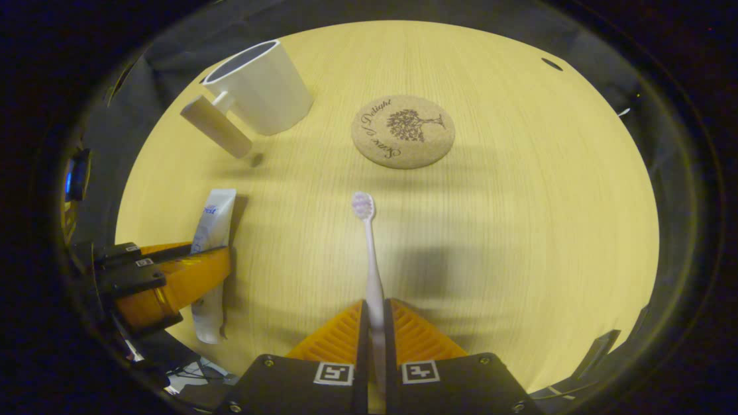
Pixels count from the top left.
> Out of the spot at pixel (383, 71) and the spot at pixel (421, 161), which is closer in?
The spot at pixel (421, 161) is closest.
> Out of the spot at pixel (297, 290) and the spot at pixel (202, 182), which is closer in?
The spot at pixel (297, 290) is closest.
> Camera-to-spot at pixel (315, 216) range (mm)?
Close to 167 mm.
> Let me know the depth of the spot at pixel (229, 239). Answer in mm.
173 mm.
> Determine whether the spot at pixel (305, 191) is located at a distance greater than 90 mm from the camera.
Yes.
